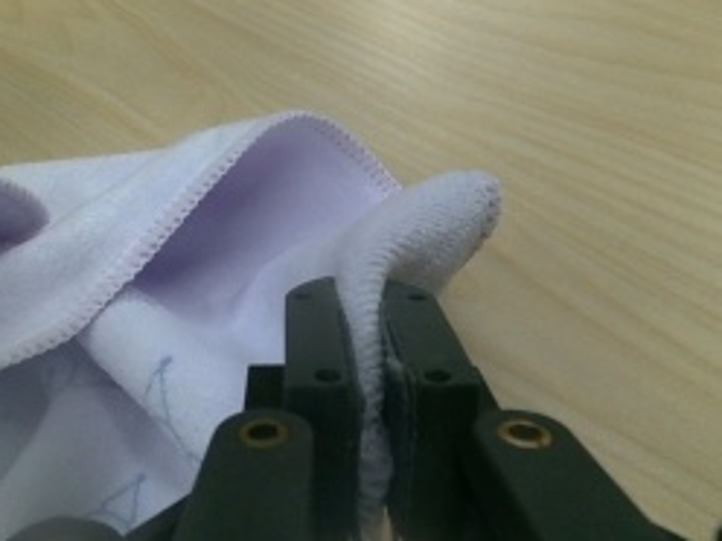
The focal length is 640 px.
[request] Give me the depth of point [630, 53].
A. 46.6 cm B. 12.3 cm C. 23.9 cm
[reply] C
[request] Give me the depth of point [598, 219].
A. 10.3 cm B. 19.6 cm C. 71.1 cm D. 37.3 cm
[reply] B
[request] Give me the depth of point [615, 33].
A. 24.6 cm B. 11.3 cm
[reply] A
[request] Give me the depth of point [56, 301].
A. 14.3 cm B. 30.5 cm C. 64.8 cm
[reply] A
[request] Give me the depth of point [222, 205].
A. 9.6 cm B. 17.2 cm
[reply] B
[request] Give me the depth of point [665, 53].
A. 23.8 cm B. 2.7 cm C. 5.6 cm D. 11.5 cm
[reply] A
